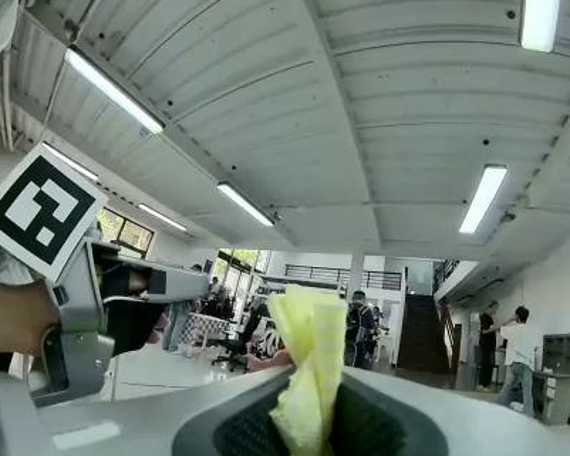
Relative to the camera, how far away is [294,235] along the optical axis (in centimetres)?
456.4

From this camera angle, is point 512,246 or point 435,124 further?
point 512,246

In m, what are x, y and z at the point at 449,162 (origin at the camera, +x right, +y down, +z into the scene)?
(1.655, -0.739, 1.812)

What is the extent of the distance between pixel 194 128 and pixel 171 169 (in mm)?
1087

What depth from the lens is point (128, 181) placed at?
3.696 m

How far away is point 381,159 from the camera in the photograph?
2136mm

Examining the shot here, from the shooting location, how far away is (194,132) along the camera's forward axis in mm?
2474

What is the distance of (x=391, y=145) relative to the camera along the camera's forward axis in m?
1.926

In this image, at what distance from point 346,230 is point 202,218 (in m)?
3.005

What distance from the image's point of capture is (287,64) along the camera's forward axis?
1.534 meters

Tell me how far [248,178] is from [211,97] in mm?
1285

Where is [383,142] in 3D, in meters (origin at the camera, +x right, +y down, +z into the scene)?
(0.932, -0.866, 1.934)

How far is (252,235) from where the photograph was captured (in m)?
4.957

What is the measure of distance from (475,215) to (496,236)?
4.688 feet

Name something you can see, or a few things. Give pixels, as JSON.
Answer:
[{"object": "cloth", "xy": [309, 364]}]

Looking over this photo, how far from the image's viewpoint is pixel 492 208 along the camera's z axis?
2045mm

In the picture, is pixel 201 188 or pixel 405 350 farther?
pixel 405 350
